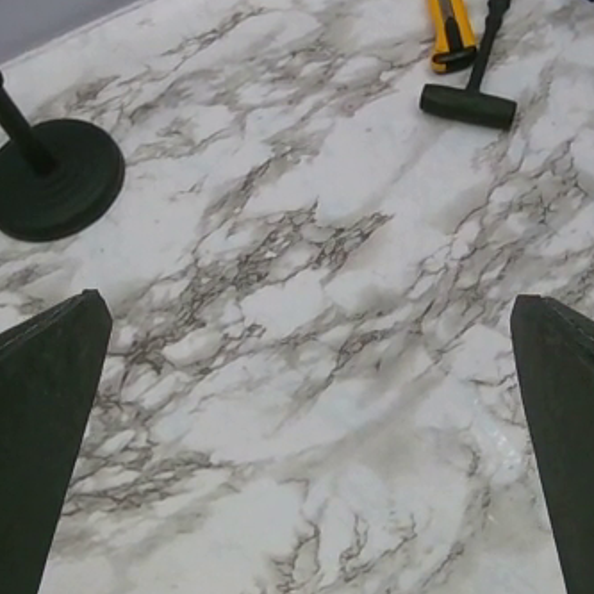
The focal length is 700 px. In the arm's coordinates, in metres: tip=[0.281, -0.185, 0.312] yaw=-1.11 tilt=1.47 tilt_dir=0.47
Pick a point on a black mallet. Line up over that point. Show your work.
Black mallet: pixel (459, 104)
Where the gripper would land: (374, 554)
Error right in the picture ≈ 0.075 m
Error up in the picture ≈ 0.308 m
Picture right, in the arm's axes = (cos(yaw), sin(yaw)) = (cos(-1.11), sin(-1.11)) = (0.445, -0.896)
Picture up, in the arm's axes = (-sin(yaw), cos(yaw)) = (0.896, 0.445)
Move = error right · picture right + error up · picture up = 0.075 · (0.445, -0.896) + 0.308 · (0.896, 0.445) = (0.309, 0.070) m
Goal = tip + move = (0.281, -0.185) + (0.309, 0.070) = (0.590, -0.115) m
Length of the move = √(0.309² + 0.070²) = 0.317 m
Lined up to begin with (within 0.02 m)? 0.317 ≥ 0.02, so no
